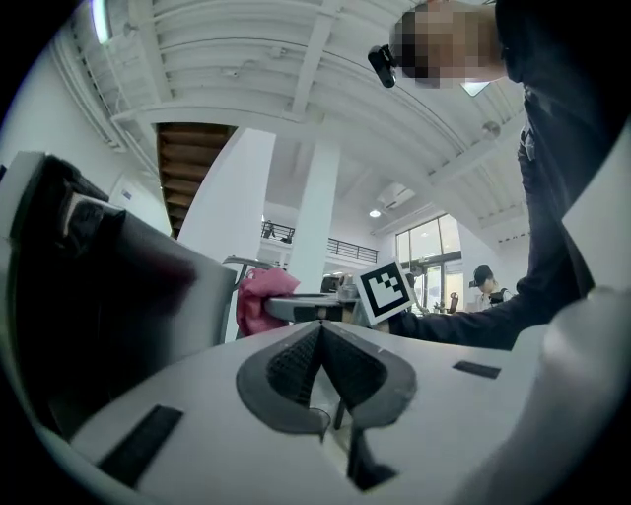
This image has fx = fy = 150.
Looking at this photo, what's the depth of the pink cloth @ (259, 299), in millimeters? ~188 millimeters
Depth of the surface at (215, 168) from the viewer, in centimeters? ~106.8 centimeters
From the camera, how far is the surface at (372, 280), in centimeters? ~17.4 centimeters
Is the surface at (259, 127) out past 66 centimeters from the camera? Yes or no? Yes
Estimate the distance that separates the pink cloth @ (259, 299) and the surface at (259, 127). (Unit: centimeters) ~179.3 centimeters
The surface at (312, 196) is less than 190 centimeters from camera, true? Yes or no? Yes
